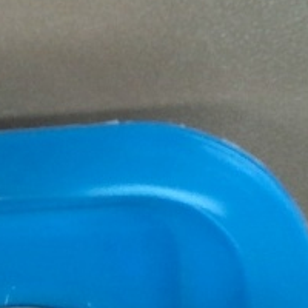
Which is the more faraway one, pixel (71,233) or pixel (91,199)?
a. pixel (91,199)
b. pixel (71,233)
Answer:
b
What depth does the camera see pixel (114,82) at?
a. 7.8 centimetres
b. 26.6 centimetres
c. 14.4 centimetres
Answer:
c
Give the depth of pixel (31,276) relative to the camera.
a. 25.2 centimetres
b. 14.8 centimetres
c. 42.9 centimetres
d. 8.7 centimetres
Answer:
b
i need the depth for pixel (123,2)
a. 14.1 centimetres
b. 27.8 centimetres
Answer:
a
